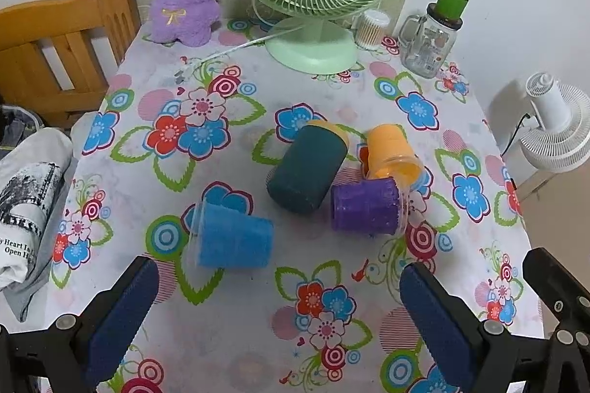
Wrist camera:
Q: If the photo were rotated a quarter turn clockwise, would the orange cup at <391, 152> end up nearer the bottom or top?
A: bottom
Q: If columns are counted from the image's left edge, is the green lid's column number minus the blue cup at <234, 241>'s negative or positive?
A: positive
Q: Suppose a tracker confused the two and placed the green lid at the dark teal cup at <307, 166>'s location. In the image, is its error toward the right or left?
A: left
